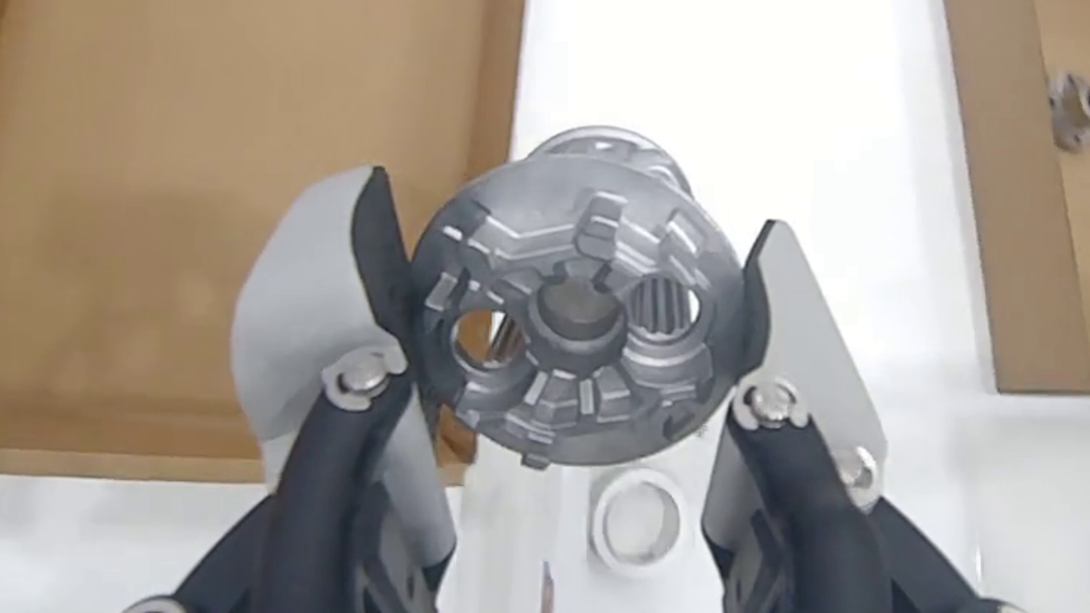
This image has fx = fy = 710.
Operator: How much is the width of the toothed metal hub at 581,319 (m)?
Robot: Approx. 0.056 m
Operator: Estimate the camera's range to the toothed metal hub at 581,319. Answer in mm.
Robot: Approx. 123 mm
